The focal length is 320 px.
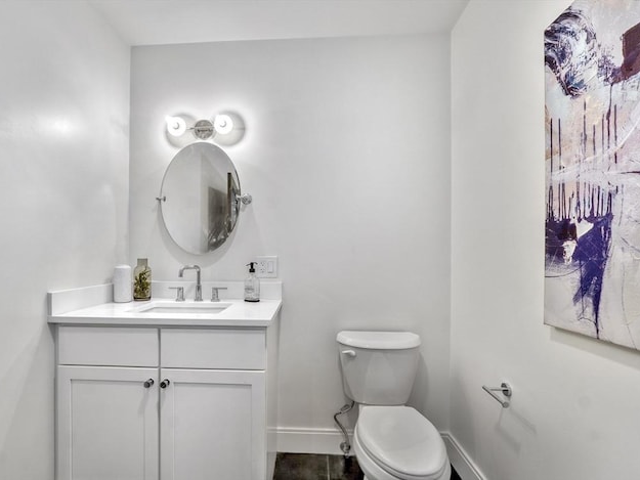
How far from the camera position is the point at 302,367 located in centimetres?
179

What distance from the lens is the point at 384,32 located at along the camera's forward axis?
177cm

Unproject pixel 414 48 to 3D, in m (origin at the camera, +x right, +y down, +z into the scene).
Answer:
(0.53, -1.08, 1.79)

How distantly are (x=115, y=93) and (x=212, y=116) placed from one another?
52cm

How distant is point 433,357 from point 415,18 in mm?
1836

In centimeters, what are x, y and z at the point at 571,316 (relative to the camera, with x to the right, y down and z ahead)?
(72, 22, 91)

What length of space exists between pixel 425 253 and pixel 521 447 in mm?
937

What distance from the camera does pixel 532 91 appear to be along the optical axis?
3.67 ft

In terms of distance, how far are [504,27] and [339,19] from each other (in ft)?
2.65

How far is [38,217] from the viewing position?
1.26 m

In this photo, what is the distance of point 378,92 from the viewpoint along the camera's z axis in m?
1.80

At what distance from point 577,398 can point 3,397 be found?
74.7 inches

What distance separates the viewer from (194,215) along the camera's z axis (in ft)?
6.03

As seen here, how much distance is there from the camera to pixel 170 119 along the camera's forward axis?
1.83 m

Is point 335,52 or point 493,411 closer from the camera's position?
point 493,411

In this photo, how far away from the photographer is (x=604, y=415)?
2.74ft

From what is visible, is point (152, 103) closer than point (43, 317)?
No

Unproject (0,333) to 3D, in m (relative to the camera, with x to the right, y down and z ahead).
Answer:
(-1.14, 0.33, 1.12)

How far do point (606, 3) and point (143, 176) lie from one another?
2068mm

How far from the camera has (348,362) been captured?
159 centimetres

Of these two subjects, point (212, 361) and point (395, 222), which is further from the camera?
point (395, 222)
